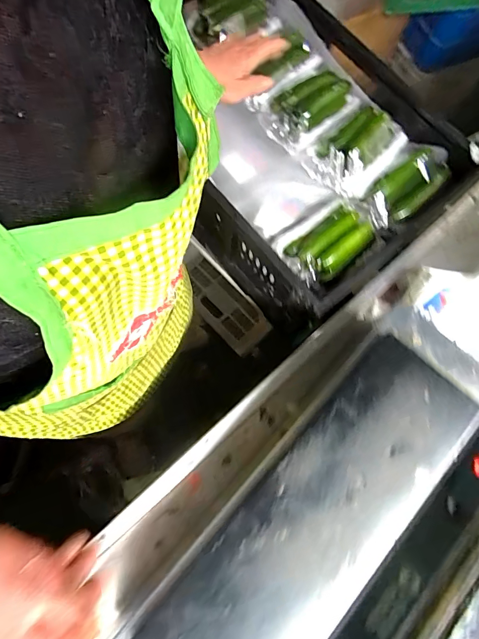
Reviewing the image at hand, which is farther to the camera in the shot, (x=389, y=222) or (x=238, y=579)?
(x=389, y=222)

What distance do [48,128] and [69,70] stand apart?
28mm

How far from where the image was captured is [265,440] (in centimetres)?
48.7

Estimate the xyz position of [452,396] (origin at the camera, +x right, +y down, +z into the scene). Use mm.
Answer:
(222, 80, 393)

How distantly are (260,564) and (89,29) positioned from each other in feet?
1.333

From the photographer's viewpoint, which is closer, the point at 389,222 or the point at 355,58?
the point at 389,222

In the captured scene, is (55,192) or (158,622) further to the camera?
(158,622)

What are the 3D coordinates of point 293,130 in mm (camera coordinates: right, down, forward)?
(90, -320, 637)

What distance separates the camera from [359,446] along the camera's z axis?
37.8 cm

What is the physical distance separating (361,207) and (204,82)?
0.475 m

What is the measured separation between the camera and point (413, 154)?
0.656 m

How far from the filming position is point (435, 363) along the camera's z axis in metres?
0.412

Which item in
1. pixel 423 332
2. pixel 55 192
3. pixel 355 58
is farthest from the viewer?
pixel 355 58

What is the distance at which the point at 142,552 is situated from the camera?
0.434m

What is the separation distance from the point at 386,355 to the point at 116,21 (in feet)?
1.167

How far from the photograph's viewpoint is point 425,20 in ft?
3.979

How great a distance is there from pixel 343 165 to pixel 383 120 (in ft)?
0.417

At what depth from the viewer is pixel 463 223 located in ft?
1.905

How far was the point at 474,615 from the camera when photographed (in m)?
0.297

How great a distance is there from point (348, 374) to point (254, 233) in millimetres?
259

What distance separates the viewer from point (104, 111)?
196 mm

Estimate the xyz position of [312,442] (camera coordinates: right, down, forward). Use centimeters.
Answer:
(7.4, 12.4, 38.1)

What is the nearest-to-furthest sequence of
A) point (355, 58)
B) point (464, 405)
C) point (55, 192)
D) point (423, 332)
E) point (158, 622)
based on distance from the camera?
point (55, 192) → point (158, 622) → point (464, 405) → point (423, 332) → point (355, 58)
